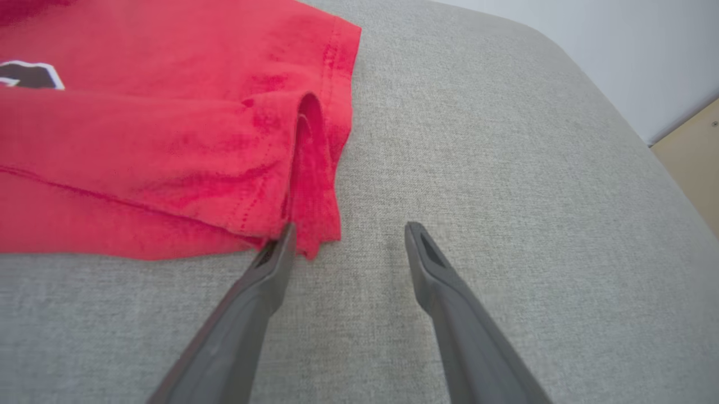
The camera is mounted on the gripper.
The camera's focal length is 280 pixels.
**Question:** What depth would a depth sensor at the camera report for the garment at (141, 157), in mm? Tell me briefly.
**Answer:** Roughly 93 millimeters.

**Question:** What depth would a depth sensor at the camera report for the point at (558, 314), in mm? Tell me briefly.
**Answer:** Roughly 126 millimeters.

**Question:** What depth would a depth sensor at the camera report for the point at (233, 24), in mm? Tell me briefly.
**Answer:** Roughly 150 millimeters.

